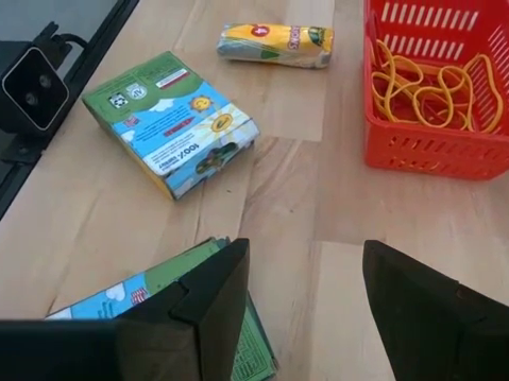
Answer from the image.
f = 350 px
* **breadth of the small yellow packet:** 3.0 centimetres
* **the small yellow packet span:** 9.2 centimetres
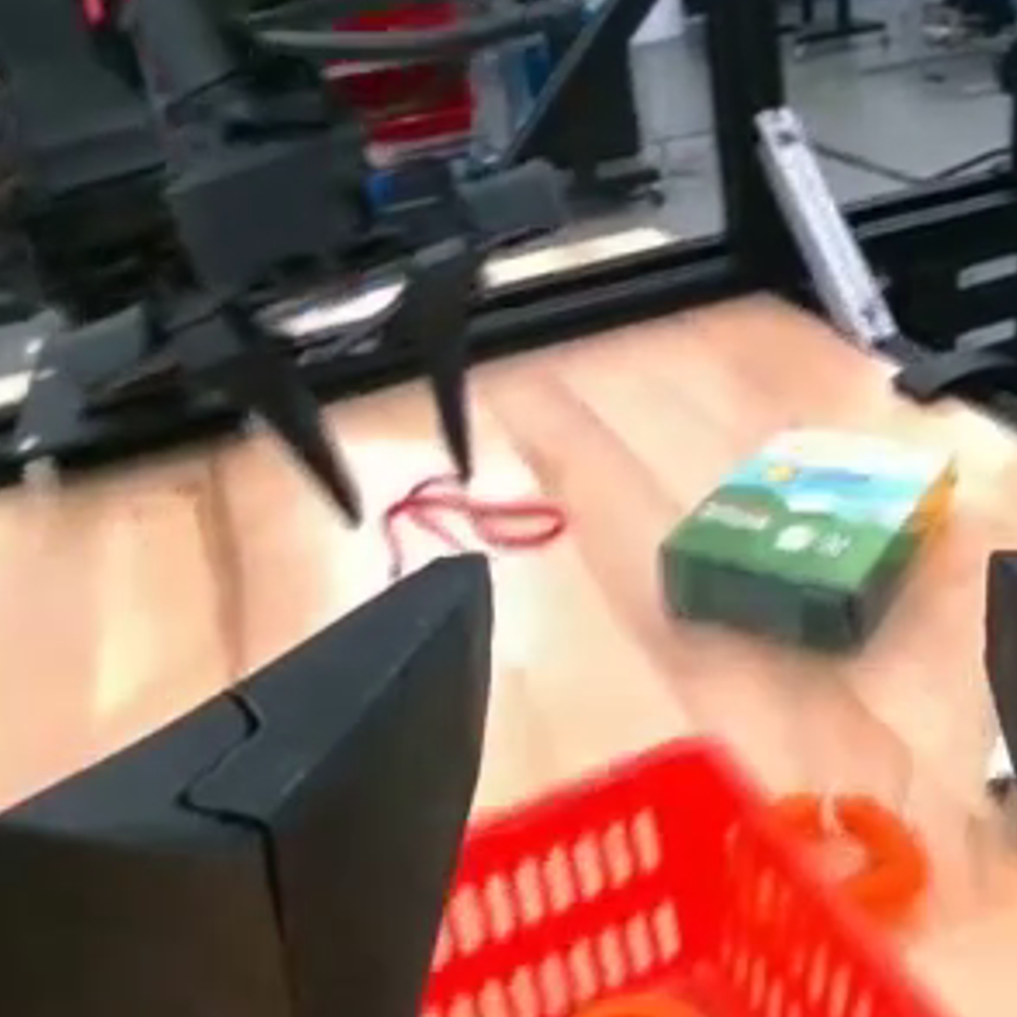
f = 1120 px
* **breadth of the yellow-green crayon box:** 7.6 centimetres
